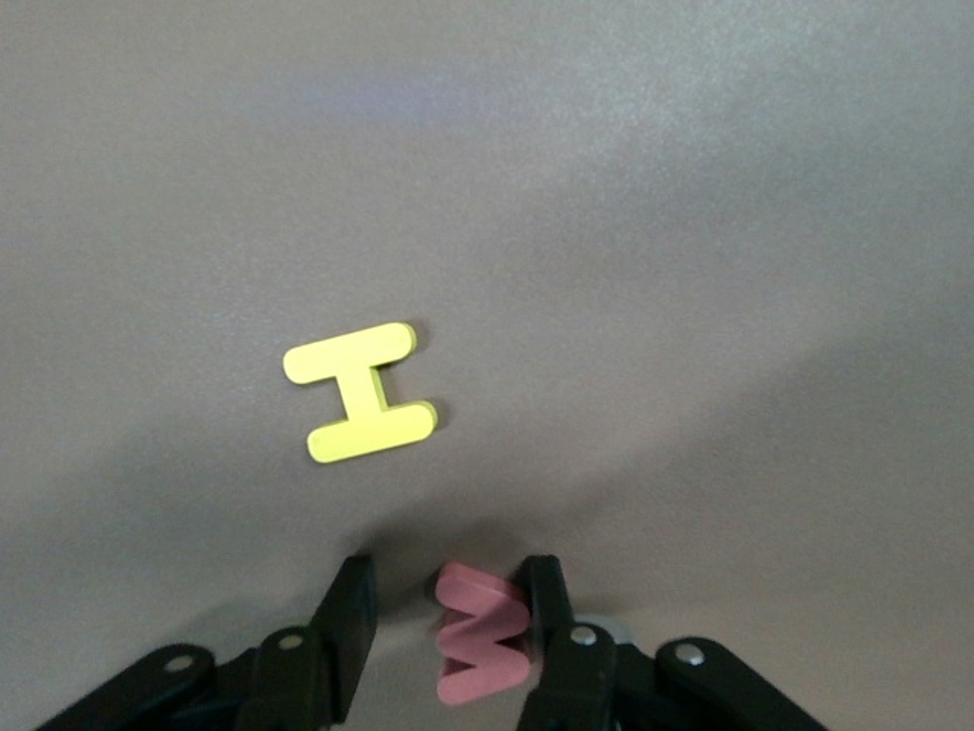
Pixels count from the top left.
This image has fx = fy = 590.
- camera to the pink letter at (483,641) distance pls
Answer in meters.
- 0.150 metres
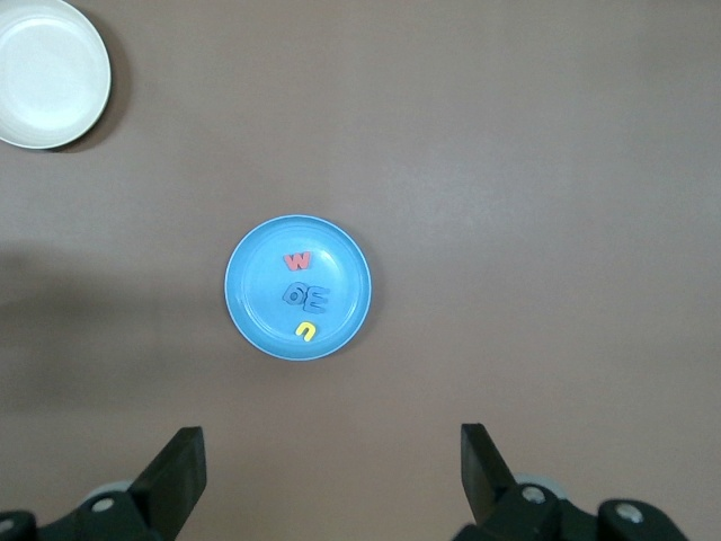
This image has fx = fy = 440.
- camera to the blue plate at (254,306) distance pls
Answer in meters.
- 0.608 metres
